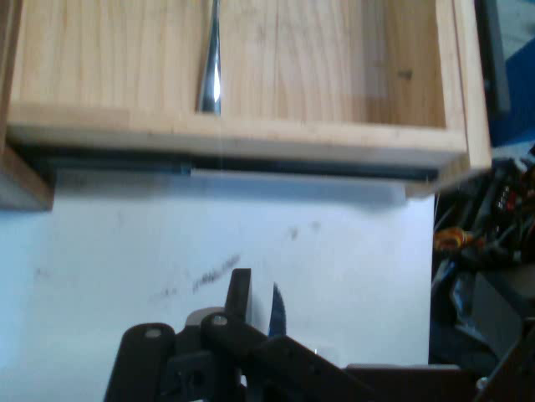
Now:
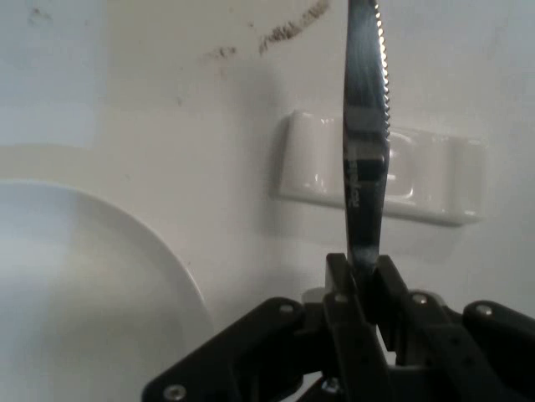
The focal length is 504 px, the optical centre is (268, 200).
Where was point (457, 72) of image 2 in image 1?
[324, 299]
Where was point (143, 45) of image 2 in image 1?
[112, 290]
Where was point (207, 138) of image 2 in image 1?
hidden
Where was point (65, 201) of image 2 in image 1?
out of view
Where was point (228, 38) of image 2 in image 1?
[171, 282]
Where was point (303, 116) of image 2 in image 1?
hidden
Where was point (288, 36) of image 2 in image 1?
[212, 279]
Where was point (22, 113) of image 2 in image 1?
[25, 344]
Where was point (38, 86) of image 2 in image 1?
[37, 323]
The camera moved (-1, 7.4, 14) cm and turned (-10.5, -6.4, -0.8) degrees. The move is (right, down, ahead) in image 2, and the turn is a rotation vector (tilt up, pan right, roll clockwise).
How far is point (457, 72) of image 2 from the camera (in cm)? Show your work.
Match in image 1: (324, 299)
Lens distortion: small
Corrected for the turn = (324, 299) rotated by (10.5, 6.4, 0.8) degrees = (380, 207)
Shift in y = 207 - 72 = 135 px
Pixels from centre = 207 - 200 = 7 px
Depth = (focal length × move down - pixels from centre × move ahead) / shift = (504 × 7.4 - 7 × 14) / 135 = (3729.6 - 98) / 135 = 3631.6 / 135 = 26.9 cm
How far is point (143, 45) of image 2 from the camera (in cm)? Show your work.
Match in image 1: (112, 290)
Lens distortion: small
Corrected for the turn = (112, 290) rotated by (10.5, 6.4, 0.8) degrees = (173, 194)
Shift in y = 194 - 45 = 149 px
Pixels from centre = 194 - 200 = -6 px
Depth = (focal length × move down - pixels from centre × move ahead) / shift = (504 × 7.4 - (-6) × 14) / 149 = (3729.6 - (-84)) / 149 = 3813.6 / 149 = 25.6 cm
